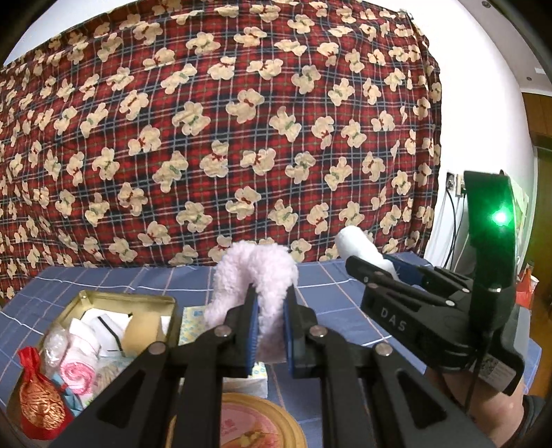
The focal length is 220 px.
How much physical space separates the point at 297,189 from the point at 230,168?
0.16m

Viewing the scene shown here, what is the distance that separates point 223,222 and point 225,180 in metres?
0.09

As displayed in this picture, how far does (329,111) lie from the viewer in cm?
44.2

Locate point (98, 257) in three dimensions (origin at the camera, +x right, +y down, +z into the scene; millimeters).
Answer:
(-448, 77, 397)

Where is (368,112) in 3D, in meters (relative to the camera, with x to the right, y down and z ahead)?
(0.243, -0.299, 0.471)

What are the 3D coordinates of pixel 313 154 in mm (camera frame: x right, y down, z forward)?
(86, -158, 463)

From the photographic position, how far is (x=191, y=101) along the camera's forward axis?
1.151 ft

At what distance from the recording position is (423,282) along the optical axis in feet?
0.51

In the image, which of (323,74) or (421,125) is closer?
(323,74)

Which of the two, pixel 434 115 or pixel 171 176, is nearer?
pixel 171 176

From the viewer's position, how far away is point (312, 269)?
19.70 inches

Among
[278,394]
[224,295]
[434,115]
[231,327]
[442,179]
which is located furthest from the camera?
[442,179]

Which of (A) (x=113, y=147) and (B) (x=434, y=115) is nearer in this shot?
(A) (x=113, y=147)

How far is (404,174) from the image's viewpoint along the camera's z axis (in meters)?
0.54

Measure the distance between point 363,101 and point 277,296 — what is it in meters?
0.56

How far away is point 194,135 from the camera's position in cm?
37.4

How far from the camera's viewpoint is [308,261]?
0.55 metres

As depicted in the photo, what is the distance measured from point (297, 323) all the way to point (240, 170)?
0.39 m

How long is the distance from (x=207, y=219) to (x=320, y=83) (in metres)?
0.41

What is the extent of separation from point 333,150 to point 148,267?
1.736ft

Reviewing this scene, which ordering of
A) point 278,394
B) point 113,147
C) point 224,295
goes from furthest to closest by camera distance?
point 113,147, point 278,394, point 224,295

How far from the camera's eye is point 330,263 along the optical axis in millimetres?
535

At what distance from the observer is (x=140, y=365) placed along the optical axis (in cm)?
4.8
